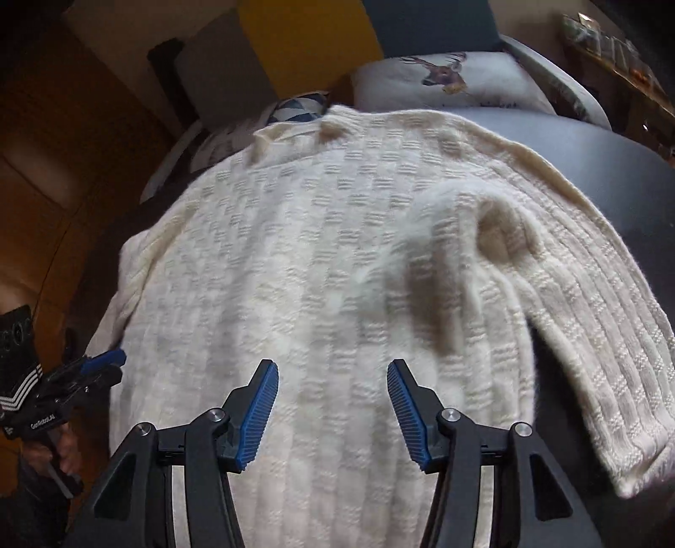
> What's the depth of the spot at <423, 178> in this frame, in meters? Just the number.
0.184
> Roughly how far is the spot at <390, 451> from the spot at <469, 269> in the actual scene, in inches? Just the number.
4.0
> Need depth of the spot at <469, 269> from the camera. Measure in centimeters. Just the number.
12.2
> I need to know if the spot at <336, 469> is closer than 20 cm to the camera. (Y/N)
Y
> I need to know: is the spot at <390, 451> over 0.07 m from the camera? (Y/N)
Y
